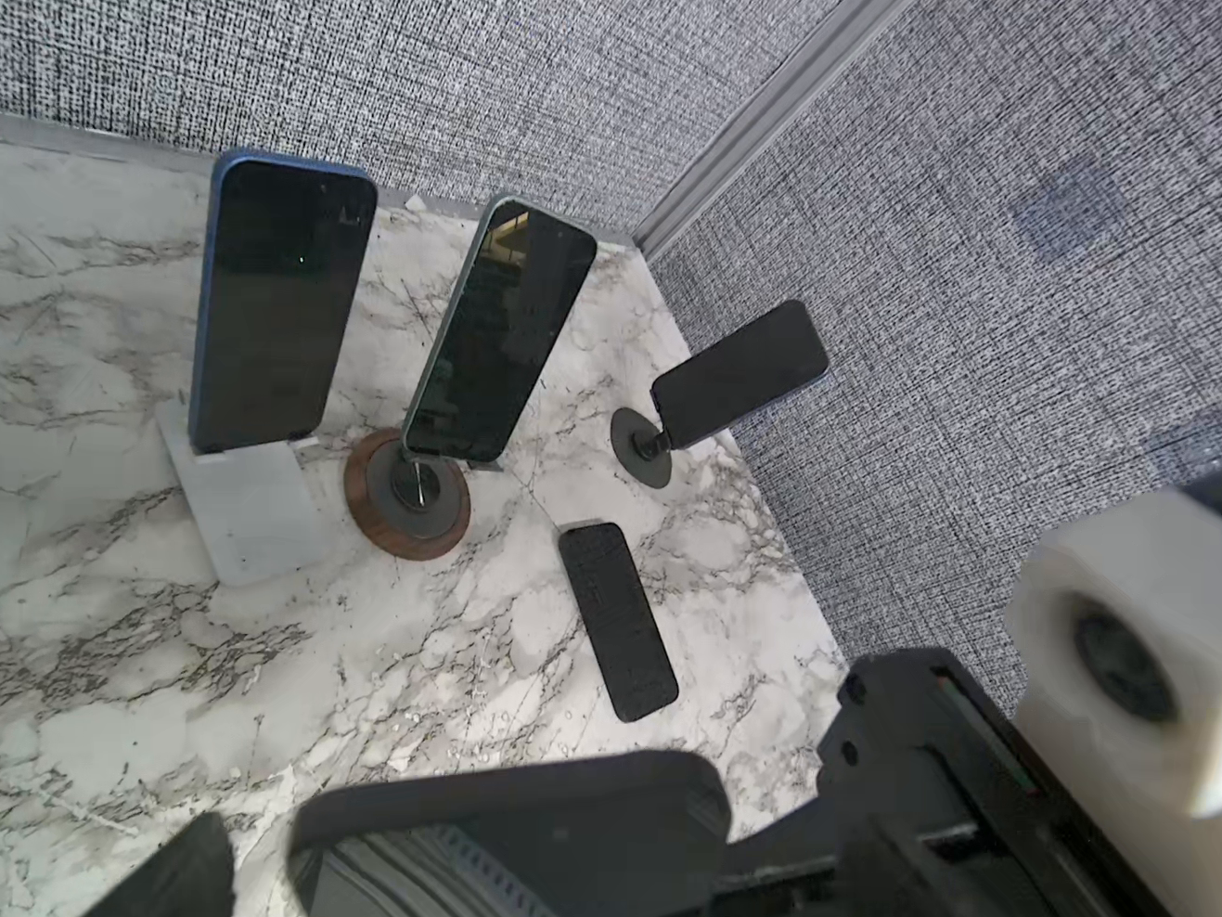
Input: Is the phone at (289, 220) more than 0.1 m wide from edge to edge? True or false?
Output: False
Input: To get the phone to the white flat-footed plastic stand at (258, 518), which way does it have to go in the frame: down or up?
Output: down
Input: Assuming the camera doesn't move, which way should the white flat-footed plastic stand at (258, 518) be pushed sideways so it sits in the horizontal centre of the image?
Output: right
